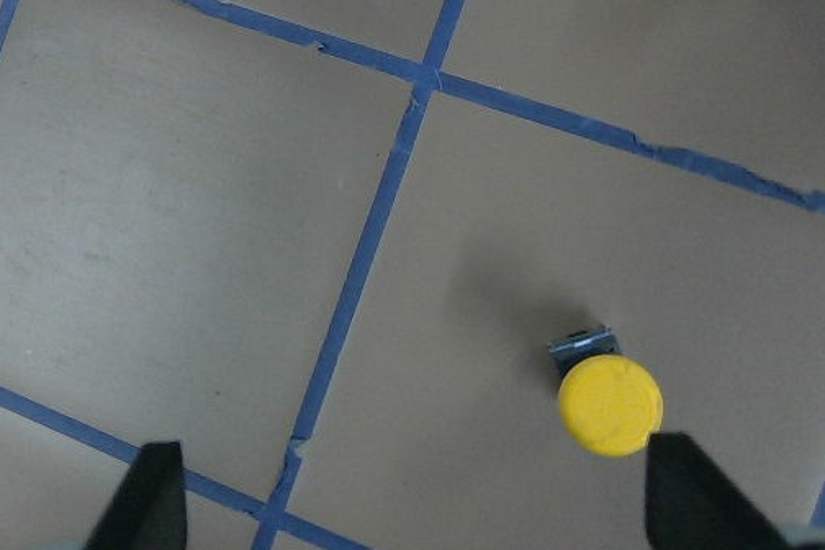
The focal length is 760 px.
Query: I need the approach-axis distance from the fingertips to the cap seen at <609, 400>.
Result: 128 mm
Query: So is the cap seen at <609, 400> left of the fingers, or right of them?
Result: right
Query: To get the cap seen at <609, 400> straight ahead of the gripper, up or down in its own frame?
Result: down
